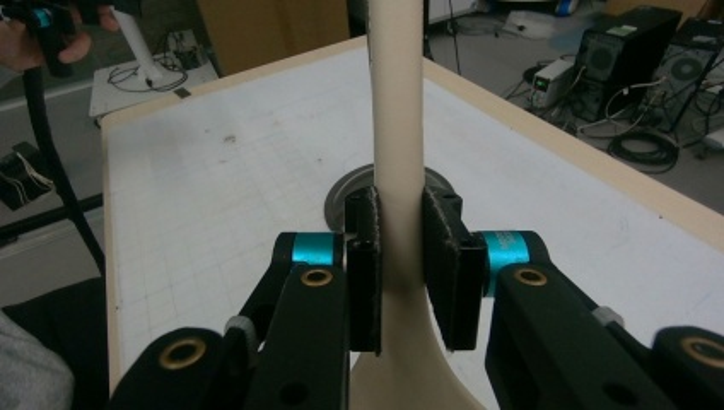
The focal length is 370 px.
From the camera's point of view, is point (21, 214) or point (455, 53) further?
point (455, 53)

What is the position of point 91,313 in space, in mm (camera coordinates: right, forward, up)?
(-329, 448, -133)

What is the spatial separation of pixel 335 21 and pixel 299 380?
7.376 feet

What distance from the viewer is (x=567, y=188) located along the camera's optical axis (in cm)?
40.7

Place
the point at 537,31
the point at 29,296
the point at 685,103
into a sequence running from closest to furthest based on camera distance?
the point at 29,296
the point at 685,103
the point at 537,31

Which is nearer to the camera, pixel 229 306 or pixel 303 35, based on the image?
pixel 229 306

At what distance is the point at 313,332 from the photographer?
2.08 inches

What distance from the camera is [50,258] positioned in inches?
51.66

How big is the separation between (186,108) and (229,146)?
168 mm

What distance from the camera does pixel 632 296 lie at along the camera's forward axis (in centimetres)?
31.0

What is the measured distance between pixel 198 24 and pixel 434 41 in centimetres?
155.5

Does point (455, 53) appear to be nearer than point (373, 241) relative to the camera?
No

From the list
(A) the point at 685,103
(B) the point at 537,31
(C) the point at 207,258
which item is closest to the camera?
(C) the point at 207,258

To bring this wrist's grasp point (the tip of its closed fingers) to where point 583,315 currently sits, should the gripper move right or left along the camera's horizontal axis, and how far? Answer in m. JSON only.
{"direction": "right", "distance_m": 0.024}

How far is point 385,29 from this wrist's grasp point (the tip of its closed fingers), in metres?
0.054

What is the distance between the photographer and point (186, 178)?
0.488 m

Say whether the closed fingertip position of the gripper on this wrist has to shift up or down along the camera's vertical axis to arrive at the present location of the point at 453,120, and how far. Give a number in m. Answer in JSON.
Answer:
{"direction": "up", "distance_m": 0.126}

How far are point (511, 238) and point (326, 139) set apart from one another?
464 mm

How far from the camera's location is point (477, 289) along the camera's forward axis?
74 millimetres

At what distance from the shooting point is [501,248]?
74 mm

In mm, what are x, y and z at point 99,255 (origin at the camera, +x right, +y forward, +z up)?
(-452, 636, -89)

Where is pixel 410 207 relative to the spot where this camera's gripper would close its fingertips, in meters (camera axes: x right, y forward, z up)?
(0.003, -0.019, 0.006)

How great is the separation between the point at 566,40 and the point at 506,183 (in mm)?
2270

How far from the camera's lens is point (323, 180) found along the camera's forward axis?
459mm

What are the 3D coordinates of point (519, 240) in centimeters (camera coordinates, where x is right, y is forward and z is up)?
(3.2, 7.5, -0.7)

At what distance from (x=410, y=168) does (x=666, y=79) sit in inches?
69.13

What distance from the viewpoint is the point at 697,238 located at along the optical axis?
1.134 feet
